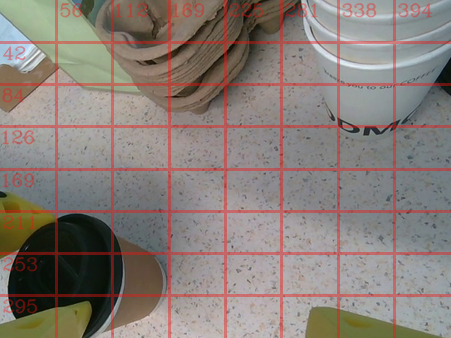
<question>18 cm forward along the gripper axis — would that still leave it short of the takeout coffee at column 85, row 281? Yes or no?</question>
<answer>no</answer>
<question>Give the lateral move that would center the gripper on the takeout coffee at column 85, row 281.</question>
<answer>left by 6.2 cm</answer>
